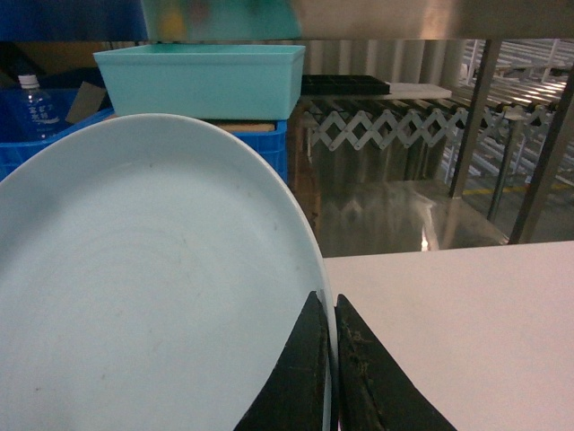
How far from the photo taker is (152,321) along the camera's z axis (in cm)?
12.6

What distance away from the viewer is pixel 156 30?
0.750 meters

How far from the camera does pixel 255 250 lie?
0.120 metres

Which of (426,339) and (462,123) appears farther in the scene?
(462,123)

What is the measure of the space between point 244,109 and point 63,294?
1.621 ft

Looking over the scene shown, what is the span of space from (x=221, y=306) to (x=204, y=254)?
0.020 m

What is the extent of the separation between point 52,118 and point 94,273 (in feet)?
2.770

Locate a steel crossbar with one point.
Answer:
[404, 18]

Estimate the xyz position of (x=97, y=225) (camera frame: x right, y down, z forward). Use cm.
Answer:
(-7.8, 0.1, 14.3)

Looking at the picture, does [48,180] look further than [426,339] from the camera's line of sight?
No

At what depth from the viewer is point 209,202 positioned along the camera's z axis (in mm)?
131

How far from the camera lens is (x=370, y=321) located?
48.0 cm

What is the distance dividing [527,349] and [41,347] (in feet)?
1.647

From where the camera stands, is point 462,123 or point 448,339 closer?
point 448,339

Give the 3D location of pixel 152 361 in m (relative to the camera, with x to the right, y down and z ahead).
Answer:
(-0.047, 0.046, 0.121)

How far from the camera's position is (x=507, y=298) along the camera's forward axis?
0.521 m

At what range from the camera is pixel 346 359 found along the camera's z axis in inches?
3.04

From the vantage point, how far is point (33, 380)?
12.9 centimetres
